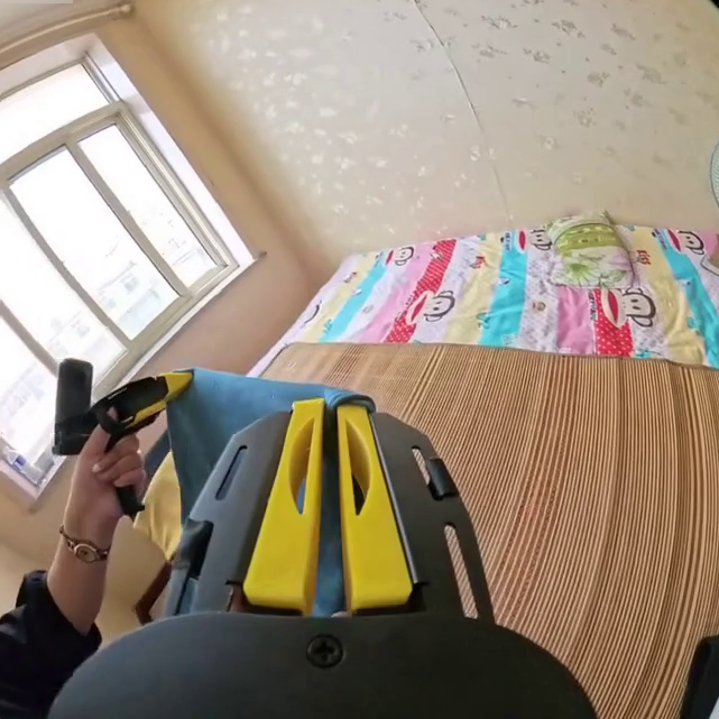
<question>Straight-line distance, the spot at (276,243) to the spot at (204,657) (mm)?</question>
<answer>roughly 2267 mm</answer>
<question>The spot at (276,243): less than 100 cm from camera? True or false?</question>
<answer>false</answer>
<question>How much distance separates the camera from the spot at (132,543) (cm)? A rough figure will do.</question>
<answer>Maybe 133 cm.</answer>
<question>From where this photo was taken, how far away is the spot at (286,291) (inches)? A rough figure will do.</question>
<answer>That's 83 in.</answer>
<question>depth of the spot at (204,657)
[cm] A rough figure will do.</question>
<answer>Depth: 3 cm.</answer>
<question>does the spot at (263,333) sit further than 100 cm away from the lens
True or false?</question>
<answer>true</answer>
